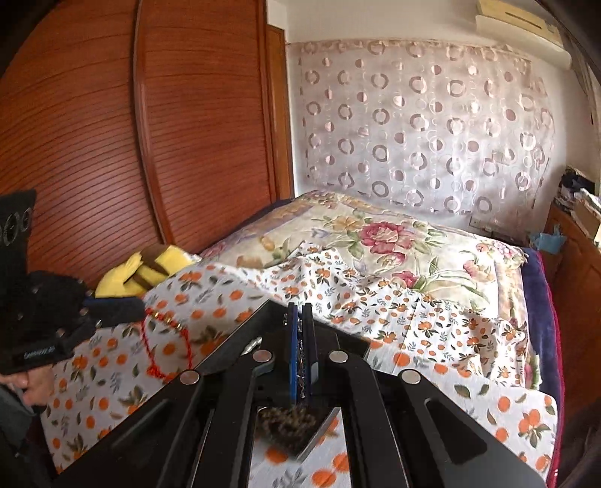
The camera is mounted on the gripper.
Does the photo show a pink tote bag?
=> no
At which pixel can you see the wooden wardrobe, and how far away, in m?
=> (112, 150), 0.563 m
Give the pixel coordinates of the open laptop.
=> I can't answer that: there isn't an open laptop in the photo.
